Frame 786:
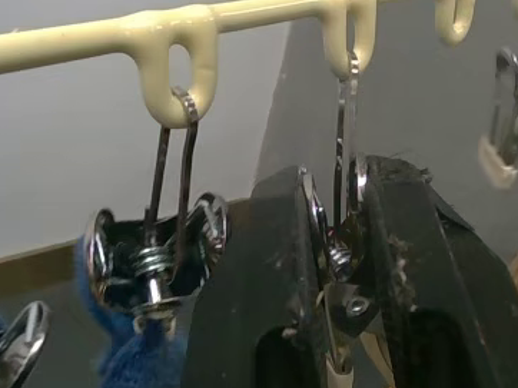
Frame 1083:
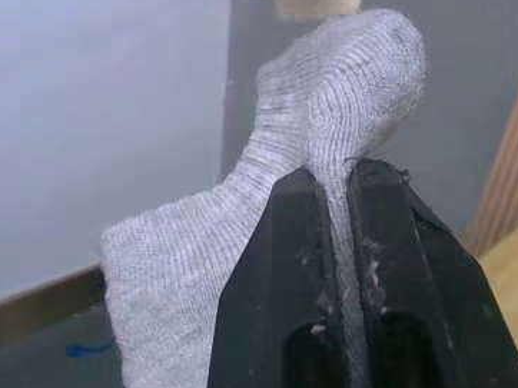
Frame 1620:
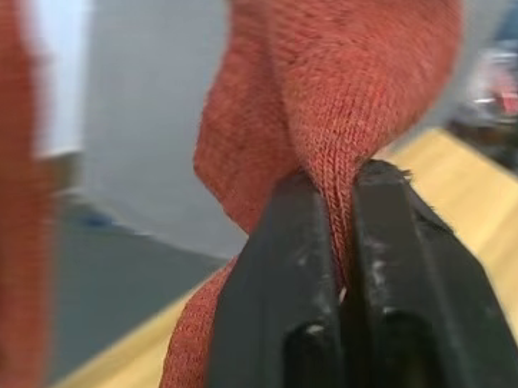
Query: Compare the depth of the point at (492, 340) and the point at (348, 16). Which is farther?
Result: The point at (348, 16).
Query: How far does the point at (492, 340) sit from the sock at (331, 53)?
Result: Close to 0.053 metres.
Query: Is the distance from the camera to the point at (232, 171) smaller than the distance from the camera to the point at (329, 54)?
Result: nope
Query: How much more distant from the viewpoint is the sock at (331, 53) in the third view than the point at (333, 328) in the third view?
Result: 0.031 metres more distance.
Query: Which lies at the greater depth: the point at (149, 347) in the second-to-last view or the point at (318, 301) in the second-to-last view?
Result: The more distant is the point at (149, 347) in the second-to-last view.
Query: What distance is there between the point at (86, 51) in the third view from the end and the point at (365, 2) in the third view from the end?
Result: I get 0.058 metres.
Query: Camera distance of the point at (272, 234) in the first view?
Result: I'd say 0.082 metres.
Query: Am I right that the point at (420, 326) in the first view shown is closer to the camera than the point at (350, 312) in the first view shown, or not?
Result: yep
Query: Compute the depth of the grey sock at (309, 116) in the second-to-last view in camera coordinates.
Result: Depth: 0.111 metres.
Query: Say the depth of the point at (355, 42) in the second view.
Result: 0.110 metres or so.
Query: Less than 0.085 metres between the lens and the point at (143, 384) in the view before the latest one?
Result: nope
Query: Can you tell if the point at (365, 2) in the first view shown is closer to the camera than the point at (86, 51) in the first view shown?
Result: nope
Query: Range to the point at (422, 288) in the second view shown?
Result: Approximately 0.066 metres.
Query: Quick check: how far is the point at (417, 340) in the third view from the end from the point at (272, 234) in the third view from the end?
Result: Approximately 0.025 metres.
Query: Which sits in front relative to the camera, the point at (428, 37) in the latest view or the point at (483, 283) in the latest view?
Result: It looks like the point at (483, 283) in the latest view is nearer.
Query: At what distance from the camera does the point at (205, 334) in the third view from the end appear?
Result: Looks like 0.070 metres.
